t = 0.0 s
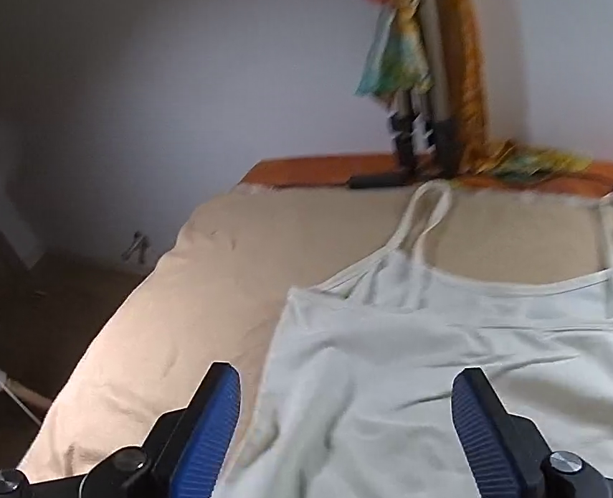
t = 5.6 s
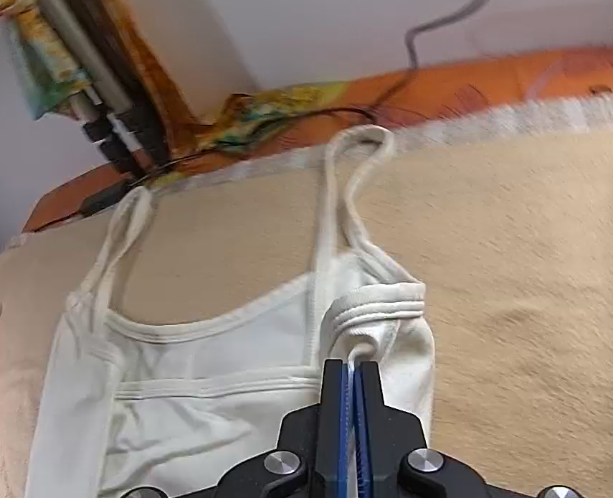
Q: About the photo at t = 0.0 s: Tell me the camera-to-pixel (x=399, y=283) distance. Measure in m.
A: 0.384 m
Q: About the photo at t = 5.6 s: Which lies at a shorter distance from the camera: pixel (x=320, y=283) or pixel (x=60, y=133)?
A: Pixel (x=320, y=283)
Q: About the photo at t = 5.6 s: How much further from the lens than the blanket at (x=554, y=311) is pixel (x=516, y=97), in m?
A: 0.095 m
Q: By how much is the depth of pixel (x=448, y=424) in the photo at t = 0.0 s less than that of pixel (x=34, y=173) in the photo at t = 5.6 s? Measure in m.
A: 0.260 m
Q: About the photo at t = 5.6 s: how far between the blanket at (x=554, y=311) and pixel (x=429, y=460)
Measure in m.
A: 0.133 m
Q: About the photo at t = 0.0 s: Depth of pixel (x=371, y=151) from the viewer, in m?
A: 0.591 m
